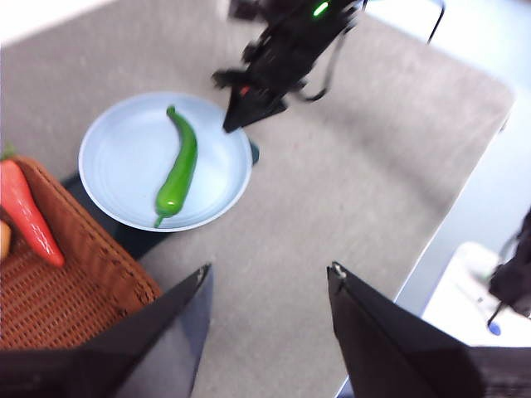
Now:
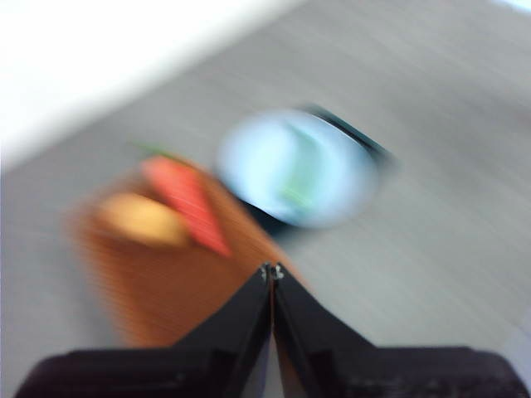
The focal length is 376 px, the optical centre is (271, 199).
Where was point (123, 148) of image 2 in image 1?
out of view
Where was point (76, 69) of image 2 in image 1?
out of view
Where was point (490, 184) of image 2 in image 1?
[342, 172]
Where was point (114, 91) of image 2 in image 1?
out of view
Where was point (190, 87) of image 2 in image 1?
[20, 64]
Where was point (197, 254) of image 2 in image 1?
[33, 269]
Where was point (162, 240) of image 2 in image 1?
out of view
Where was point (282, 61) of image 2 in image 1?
[135, 40]
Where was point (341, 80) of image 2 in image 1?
[202, 65]
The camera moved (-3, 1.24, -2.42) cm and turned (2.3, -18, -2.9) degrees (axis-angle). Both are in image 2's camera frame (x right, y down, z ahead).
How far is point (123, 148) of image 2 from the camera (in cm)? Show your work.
Same point in image 1: out of view, so can't triangulate
Depth by eye ~ 69.8 cm
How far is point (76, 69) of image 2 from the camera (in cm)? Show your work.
Same point in image 1: out of view, so can't triangulate
Depth by eye ~ 67.9 cm
